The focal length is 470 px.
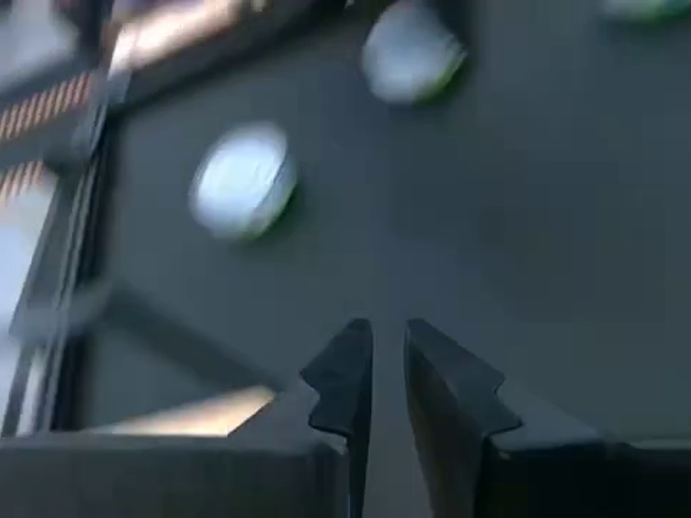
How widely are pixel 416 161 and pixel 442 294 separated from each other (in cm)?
12.0

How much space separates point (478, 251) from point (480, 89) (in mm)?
155

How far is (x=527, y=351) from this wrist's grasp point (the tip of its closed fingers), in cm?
19.9

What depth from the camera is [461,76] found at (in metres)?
0.41

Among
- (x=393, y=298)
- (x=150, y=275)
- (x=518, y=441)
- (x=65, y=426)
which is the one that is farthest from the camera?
(x=150, y=275)

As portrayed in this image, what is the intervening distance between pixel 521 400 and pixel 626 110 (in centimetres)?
34.8

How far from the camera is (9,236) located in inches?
77.81

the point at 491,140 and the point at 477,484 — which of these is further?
the point at 491,140

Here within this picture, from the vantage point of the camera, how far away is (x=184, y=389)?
1.137ft

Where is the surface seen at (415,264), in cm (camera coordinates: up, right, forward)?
(-0.4, 5.0, 33.3)

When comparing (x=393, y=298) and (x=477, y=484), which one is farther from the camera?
(x=393, y=298)

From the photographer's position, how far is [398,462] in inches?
10.74

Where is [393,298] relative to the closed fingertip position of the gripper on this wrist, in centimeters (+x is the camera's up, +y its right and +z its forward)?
(-0.7, 2.3, 21.6)

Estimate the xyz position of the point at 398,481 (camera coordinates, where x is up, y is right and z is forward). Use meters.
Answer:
(-0.129, 0.030, 0.268)

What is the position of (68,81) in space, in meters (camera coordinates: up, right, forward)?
(0.941, -1.467, 2.462)

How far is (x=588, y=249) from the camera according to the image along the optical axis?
11.67 inches

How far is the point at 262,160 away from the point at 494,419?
357 mm

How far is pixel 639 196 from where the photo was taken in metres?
0.30

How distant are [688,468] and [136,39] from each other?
73.1cm

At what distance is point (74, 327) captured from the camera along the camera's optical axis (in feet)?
1.33

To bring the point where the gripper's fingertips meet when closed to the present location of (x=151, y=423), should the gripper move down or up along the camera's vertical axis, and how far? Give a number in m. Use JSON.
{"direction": "down", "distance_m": 0.100}

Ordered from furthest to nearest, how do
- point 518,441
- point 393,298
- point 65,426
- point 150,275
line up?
point 150,275 → point 65,426 → point 393,298 → point 518,441

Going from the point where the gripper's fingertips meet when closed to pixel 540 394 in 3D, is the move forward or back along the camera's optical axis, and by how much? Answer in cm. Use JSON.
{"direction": "forward", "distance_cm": 15.6}

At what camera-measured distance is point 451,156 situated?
1.211 feet

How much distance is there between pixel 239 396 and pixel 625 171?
307mm

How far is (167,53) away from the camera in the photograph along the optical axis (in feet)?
1.86
